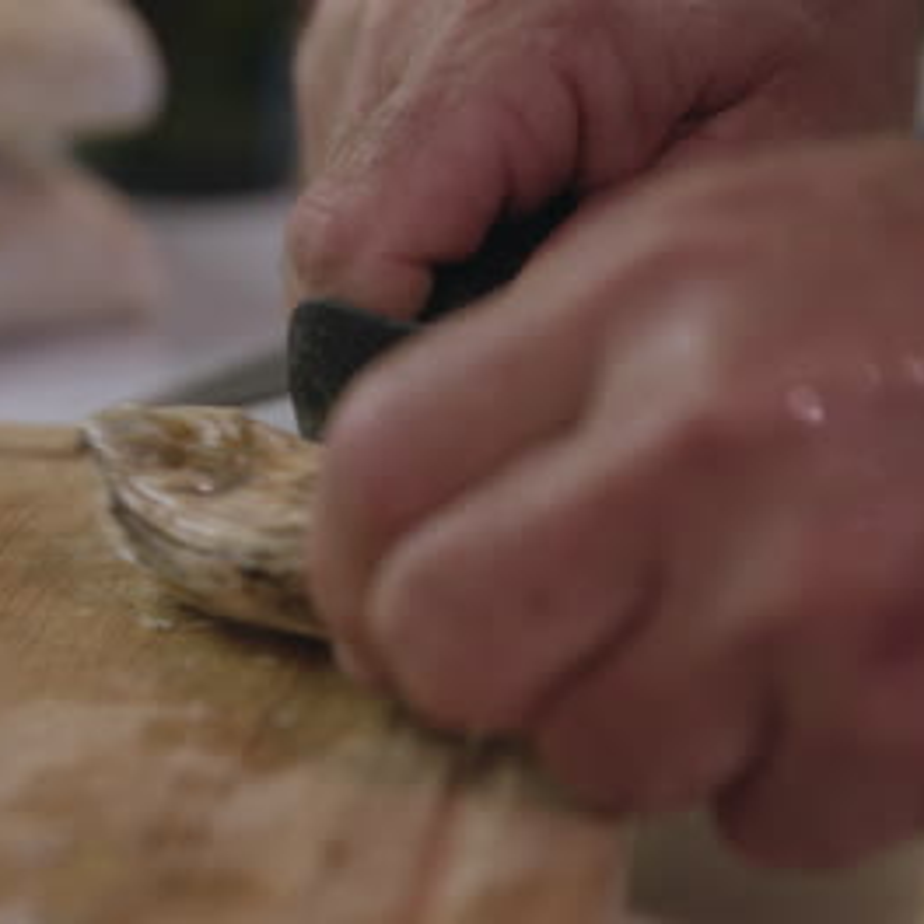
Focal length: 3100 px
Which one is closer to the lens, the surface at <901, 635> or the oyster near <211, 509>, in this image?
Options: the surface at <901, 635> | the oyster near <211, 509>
the surface at <901, 635>
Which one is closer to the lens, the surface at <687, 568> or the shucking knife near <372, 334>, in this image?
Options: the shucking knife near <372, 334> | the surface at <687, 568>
the surface at <687, 568>
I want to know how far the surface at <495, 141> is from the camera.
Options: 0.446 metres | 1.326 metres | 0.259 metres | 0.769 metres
0.446 metres
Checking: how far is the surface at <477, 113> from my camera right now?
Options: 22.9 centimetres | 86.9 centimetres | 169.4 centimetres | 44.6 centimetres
44.6 centimetres
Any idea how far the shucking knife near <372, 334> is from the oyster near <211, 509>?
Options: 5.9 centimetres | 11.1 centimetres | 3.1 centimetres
3.1 centimetres
